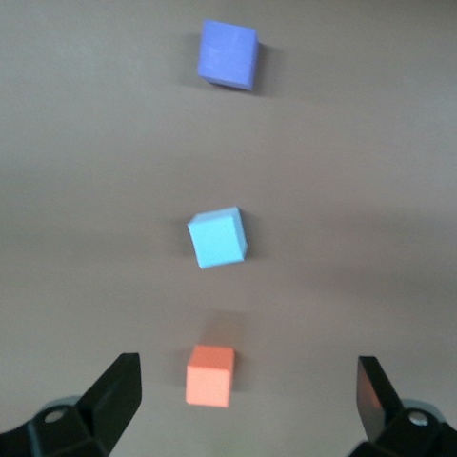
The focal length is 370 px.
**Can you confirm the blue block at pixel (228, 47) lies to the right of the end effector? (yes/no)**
no

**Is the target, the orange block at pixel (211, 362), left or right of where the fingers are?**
left

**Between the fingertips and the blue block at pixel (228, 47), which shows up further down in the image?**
the fingertips

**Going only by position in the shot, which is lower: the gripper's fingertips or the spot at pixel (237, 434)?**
the spot at pixel (237, 434)

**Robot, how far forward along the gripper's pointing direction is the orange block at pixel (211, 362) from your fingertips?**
369 millimeters

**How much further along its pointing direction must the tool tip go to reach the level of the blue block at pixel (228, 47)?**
285 millimeters

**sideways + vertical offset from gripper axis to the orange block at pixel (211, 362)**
83 millimeters left / 182 millimeters down

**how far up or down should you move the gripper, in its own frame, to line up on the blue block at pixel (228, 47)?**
238 millimeters up

